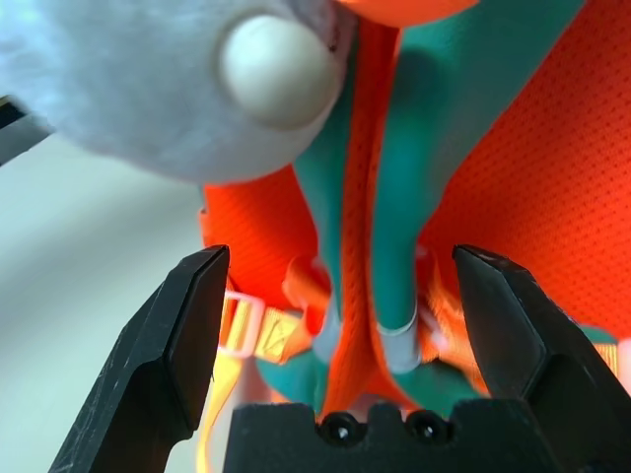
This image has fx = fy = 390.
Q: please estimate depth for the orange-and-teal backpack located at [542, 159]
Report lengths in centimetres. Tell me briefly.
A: Roughly 12.9 cm.
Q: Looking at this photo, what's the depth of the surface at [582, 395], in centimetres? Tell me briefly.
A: Approximately 7.1 cm.
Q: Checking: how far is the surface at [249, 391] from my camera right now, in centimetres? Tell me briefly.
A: Depth: 21.3 cm.
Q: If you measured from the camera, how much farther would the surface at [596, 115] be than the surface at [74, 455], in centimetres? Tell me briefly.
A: The surface at [596, 115] is 6.0 cm farther back.
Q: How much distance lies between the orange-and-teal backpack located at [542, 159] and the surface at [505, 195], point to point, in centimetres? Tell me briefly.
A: The distance is about 1.6 cm.
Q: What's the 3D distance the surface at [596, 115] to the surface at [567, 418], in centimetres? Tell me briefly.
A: Straight line: 9.5 cm.
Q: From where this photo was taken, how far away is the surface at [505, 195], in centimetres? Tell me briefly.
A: 13.7 cm from the camera.
